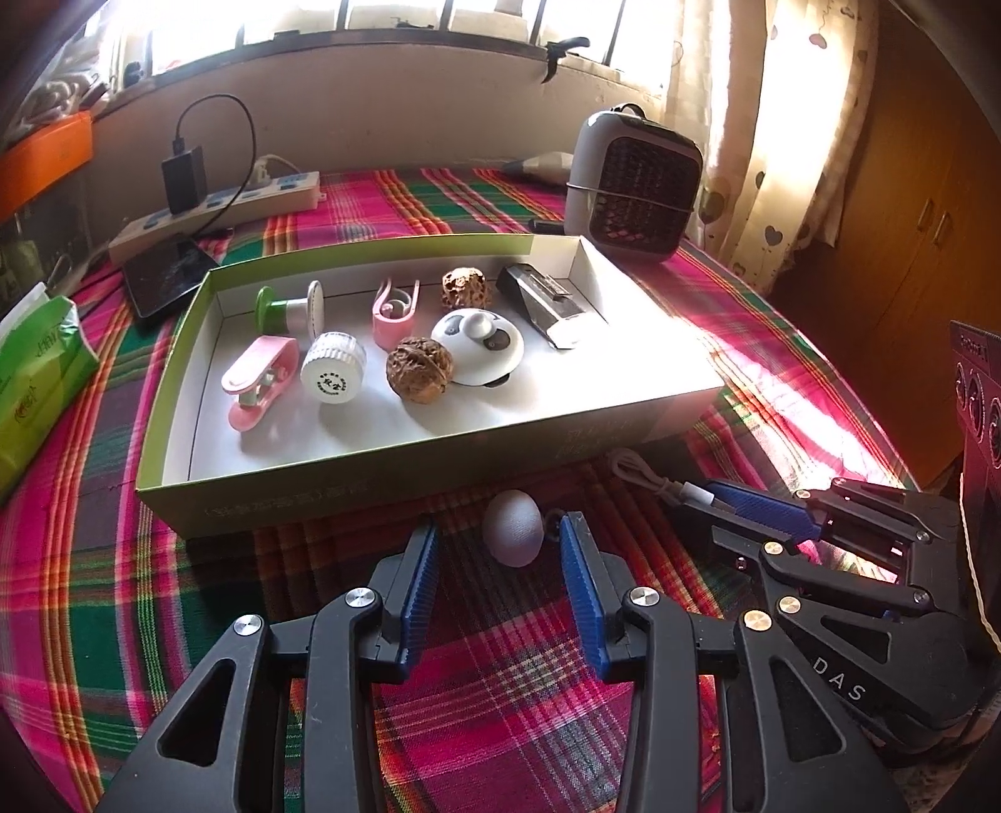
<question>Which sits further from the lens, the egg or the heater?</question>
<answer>The heater.</answer>
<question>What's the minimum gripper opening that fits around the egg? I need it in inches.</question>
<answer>0.8 in.</answer>
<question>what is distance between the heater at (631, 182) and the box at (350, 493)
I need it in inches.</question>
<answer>11.8 in.</answer>
